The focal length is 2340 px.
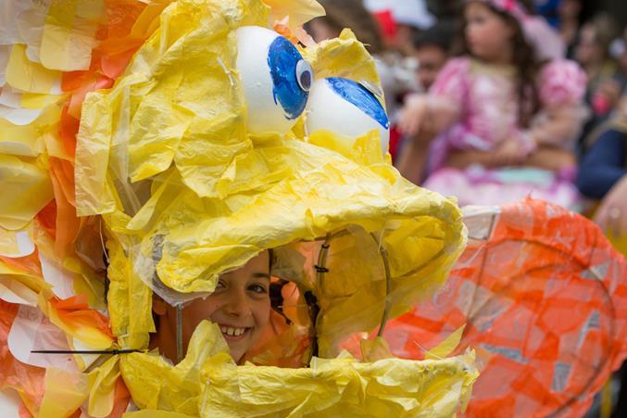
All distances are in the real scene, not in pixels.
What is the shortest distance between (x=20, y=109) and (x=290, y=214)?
0.51m

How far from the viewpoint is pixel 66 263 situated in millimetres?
3730

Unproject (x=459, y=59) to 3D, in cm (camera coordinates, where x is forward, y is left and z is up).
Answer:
(908, -57, 58)

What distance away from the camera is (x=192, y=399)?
349 cm

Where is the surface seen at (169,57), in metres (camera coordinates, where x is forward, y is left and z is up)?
(3.52, 0.22, 0.23)

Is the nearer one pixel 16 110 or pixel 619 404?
pixel 16 110

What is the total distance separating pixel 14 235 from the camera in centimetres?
367

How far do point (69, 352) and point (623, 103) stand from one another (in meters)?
8.02

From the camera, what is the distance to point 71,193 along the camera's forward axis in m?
3.64

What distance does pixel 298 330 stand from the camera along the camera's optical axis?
4377 mm

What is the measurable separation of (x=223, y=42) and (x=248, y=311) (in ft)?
1.78

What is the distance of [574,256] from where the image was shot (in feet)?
15.6

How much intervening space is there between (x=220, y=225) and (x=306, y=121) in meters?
0.52

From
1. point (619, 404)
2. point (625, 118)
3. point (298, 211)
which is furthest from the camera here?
point (625, 118)

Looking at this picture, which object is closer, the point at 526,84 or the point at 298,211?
the point at 298,211

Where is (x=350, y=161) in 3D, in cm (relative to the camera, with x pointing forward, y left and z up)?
(371, -6, 7)

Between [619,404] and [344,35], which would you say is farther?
[619,404]

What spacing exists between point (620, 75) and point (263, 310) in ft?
32.3

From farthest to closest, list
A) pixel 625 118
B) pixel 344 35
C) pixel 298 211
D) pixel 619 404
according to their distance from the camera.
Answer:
pixel 625 118 → pixel 619 404 → pixel 344 35 → pixel 298 211

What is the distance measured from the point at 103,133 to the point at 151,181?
12cm

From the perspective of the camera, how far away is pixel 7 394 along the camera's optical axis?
3.62 m

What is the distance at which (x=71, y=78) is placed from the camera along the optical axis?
3699mm

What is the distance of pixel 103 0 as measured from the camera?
3.67 m
